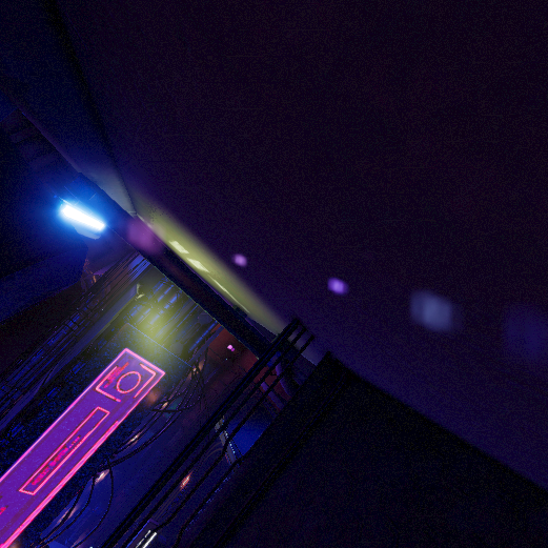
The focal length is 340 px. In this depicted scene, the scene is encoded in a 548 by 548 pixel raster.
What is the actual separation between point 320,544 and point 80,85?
4.68 meters

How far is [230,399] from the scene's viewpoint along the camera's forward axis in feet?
13.9

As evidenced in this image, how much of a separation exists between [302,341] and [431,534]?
144 inches

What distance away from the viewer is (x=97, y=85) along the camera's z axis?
2346mm

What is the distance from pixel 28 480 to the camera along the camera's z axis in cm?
1529

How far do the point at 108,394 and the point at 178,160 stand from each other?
1679cm

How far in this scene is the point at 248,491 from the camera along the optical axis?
15.4 ft

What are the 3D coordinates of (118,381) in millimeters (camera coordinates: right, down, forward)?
(-7366, 5078, 16198)

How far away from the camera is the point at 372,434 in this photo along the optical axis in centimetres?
390

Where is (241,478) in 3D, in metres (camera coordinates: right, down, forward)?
(-0.46, 2.91, 4.85)

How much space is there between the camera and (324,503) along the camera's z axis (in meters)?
3.72

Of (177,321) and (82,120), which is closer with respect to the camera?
(82,120)

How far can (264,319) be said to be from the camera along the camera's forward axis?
8557mm

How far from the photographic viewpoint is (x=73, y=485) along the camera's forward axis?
16.5 metres

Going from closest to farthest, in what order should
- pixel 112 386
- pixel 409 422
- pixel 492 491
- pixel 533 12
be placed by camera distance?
pixel 533 12
pixel 492 491
pixel 409 422
pixel 112 386

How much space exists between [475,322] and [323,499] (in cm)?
346

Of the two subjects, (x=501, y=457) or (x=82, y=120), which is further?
(x=82, y=120)

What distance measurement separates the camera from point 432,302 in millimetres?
1348

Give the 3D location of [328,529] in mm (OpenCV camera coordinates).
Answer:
(567, 2630, 3477)

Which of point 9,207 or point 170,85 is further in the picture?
point 9,207

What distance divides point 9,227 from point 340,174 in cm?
241

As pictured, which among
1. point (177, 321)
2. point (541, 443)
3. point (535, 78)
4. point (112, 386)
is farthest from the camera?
point (177, 321)

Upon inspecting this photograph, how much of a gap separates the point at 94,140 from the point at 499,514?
520cm
